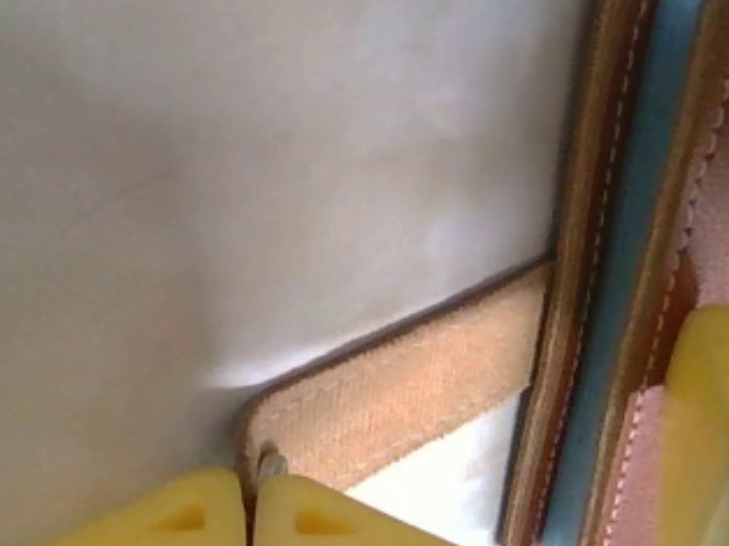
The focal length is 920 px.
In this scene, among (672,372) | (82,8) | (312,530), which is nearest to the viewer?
(82,8)

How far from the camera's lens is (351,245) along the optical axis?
0.312ft

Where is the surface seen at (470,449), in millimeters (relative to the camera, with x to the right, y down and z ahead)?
(14, 24, 131)

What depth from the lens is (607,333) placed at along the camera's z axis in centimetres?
11.5

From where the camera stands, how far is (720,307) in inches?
4.34

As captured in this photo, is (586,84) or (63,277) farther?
(586,84)

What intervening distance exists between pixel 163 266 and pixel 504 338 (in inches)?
2.10

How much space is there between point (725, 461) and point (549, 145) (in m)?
0.040

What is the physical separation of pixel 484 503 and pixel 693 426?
0.156 ft

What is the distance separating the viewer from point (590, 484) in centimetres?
12.7

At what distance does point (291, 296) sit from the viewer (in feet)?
0.306

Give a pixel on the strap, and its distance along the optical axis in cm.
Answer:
[412,405], 11.5 cm

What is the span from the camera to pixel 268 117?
0.079m

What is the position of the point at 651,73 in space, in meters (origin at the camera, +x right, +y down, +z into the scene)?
(0.030, -0.021, 0.098)

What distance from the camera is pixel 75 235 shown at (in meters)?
0.073

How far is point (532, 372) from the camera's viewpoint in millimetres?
128

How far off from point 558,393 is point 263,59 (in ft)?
0.223

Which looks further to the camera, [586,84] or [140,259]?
[586,84]
